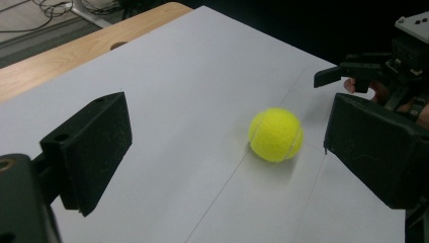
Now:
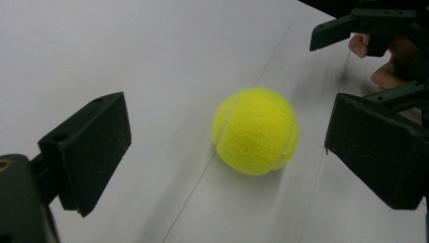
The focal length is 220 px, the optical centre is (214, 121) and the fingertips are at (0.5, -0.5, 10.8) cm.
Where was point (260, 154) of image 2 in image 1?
[278, 144]
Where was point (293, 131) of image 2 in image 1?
[299, 132]
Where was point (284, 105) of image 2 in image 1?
[294, 117]
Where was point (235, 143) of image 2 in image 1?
[263, 137]
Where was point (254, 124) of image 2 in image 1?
[274, 126]
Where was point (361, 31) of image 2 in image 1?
[348, 76]
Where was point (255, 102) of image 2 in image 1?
[275, 114]
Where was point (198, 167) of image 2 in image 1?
[238, 158]
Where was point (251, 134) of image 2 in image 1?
[272, 131]
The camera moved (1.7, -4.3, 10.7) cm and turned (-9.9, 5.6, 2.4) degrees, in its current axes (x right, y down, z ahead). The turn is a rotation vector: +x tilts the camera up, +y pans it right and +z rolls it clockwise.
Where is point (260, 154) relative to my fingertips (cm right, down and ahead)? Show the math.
Same point in image 1: (278, 144)
Lens distortion: small
Corrected for the turn = (278, 144) rotated by (9.9, -5.6, -2.4) degrees = (255, 104)
Shift in y = 104 - 154 = -50 px
Pixels from centre = 104 - 121 = -17 px
Depth = (focal length * move down - pixels from centre * move ahead) / shift = (220 * (-4.3) - (-17) * 10.7) / (-50) = (-946 - (-181.9)) / (-50) = -764.1 / (-50) = 15.3 cm
Right of the camera = (x - centre x) * depth / focal length = (260 - 214) * 15.3 / 220 = 3.2 cm
Down from the camera = (y - centre y) * depth / focal length = (154 - 121) * 15.3 / 220 = 2.3 cm
From the fingertips = (right, down, depth) - fingertips = (3.2, 2.3, 15.3) - (0.5, -0.5, 10.8) = (2.7, 2.8, 4.5) cm
Between the fingers? no
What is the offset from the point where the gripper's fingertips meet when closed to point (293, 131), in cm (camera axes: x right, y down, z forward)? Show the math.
Same point in image 1: (299, 132)
Lens distortion: small
Corrected for the turn = (299, 132) rotated by (9.9, -5.6, -2.4) degrees = (275, 91)
Shift in y = 91 - 131 = -40 px
Pixels from centre = 91 - 121 = -30 px
Depth = (focal length * move down - pixels from centre * move ahead) / shift = (220 * (-4.3) - (-30) * 10.7) / (-40) = (-946 - (-321)) / (-40) = -625 / (-40) = 15.6 cm
Right of the camera = (x - centre x) * depth / focal length = (293 - 214) * 15.6 / 220 = 5.6 cm
Down from the camera = (y - centre y) * depth / focal length = (131 - 121) * 15.6 / 220 = 0.7 cm
From the fingertips = (right, down, depth) - fingertips = (5.6, 0.7, 15.6) - (0.5, -0.5, 10.8) = (5.1, 1.2, 4.8) cm
Between the fingers? no
